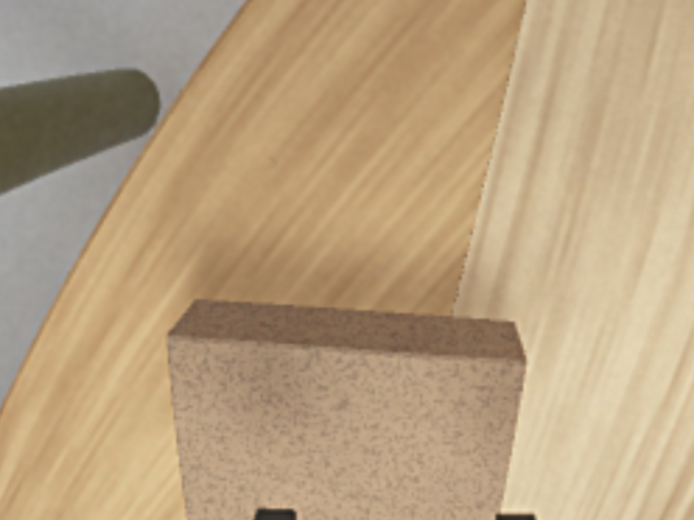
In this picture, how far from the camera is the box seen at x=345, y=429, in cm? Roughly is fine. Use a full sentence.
Along the camera's viewing axis, the box seen at x=345, y=429 is 16 centimeters out.
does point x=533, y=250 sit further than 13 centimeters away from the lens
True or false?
True.
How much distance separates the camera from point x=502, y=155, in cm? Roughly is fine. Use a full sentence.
Along the camera's viewing axis, point x=502, y=155 is 16 centimeters out.
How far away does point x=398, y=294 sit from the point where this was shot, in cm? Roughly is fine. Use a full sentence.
The depth of point x=398, y=294 is 18 centimeters.
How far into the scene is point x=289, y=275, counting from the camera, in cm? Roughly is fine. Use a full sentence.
From the lens, point x=289, y=275 is about 18 centimeters away.
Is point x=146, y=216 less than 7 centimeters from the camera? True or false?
False.
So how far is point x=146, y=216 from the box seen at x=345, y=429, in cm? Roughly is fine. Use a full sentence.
The distance separating point x=146, y=216 and the box seen at x=345, y=429 is roughly 8 centimeters.
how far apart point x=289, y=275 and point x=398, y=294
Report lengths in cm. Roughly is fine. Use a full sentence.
The estimated distance from point x=398, y=294 to point x=289, y=275 is 3 centimeters.
